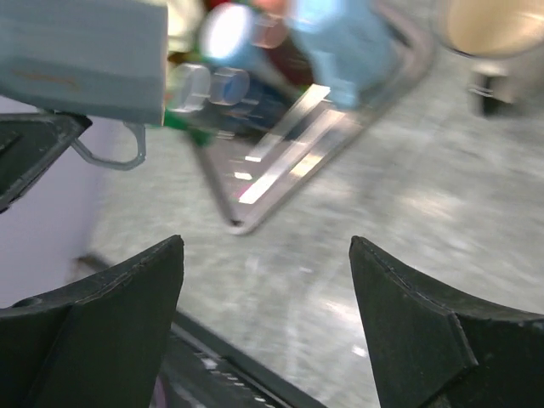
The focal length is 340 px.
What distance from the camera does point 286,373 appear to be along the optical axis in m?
0.401

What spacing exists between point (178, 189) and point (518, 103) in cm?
49.8

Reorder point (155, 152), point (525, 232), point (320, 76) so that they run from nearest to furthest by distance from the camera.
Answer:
1. point (525, 232)
2. point (320, 76)
3. point (155, 152)

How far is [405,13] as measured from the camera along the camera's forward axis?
38.2 centimetres

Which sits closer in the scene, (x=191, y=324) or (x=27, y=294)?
(x=191, y=324)

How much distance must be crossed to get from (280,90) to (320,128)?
0.282 feet

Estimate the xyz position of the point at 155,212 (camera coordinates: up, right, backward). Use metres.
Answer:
(-0.020, -0.232, -0.627)

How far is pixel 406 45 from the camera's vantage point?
371 mm

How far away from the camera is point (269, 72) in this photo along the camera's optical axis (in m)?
0.448

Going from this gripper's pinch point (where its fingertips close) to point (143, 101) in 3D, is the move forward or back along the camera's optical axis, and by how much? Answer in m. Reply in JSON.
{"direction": "forward", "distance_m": 0.073}

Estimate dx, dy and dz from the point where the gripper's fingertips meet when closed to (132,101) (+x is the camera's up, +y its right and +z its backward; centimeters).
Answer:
(8.5, -9.2, -7.2)

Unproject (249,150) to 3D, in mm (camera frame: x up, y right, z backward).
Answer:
(77, -43, -499)

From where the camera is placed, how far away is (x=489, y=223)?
11.78 inches

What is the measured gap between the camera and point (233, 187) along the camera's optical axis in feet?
1.665

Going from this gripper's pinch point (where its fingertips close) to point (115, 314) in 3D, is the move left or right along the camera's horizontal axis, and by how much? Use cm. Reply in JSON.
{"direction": "left", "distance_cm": 3.8}

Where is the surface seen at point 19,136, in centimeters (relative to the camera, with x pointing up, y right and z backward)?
(4.4, -17.4, -22.2)

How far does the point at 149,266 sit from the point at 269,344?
352mm

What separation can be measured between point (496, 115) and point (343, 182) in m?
0.164

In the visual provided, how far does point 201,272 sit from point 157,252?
1.378 feet

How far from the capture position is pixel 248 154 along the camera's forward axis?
1.639 ft

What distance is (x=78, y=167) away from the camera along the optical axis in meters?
0.753

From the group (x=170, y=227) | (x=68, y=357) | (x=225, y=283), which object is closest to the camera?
(x=68, y=357)

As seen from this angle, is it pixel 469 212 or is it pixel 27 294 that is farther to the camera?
pixel 27 294

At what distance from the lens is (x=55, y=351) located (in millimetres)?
66

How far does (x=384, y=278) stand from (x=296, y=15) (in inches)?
12.33

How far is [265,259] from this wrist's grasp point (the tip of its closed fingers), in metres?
0.305

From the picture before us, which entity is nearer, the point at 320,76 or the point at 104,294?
the point at 104,294
